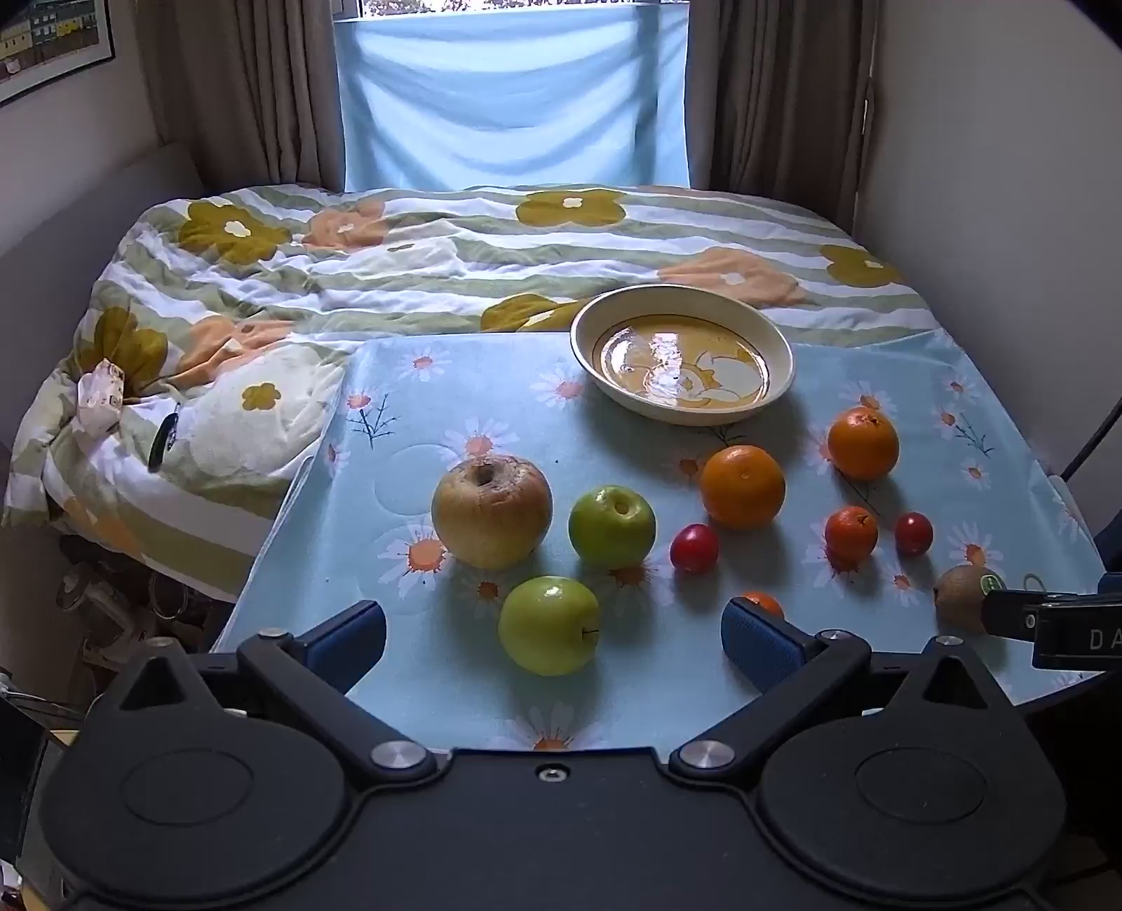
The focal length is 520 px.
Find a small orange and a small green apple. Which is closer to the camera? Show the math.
Small orange: pixel (742, 485), depth ≈ 32.2 cm
Small green apple: pixel (551, 618), depth ≈ 26.3 cm
Depths: 26.3 < 32.2
Closer to the camera: small green apple
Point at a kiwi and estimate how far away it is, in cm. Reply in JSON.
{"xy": [960, 589], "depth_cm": 27.1}
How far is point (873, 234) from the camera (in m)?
1.220
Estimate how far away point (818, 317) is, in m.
0.844
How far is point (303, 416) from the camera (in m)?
0.731
